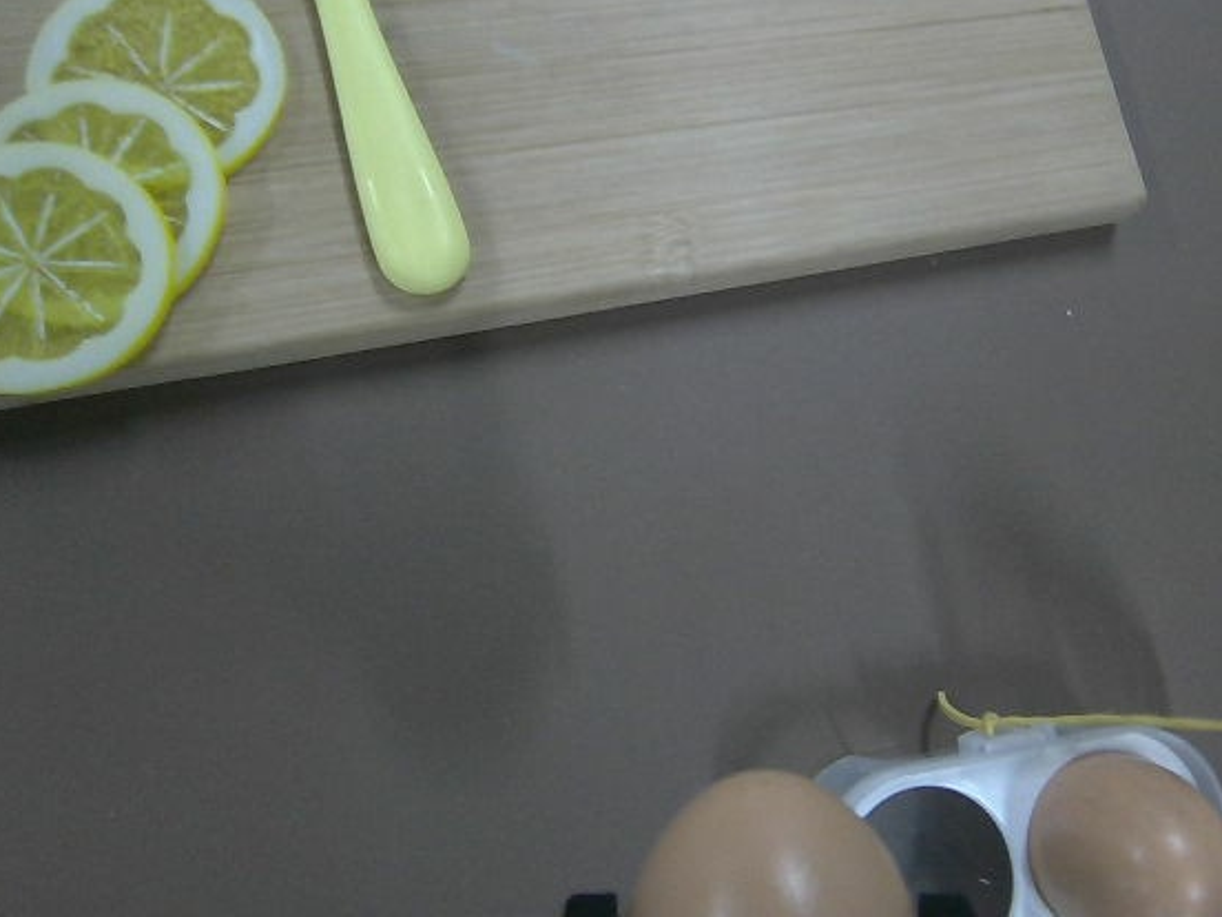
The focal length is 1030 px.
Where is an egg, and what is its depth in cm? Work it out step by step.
Pixel: (767, 845)
Endpoints: (656, 843), (882, 843)
Size in the image = 882 - 656 = 226 px
Real size ≈ 3.4 cm
Depth = focal length × real size / size in the image = 1030 × 3.4 / 226 = 15.5 cm
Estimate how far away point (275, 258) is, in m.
0.250
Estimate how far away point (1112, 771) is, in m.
0.236
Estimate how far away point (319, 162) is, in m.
0.257
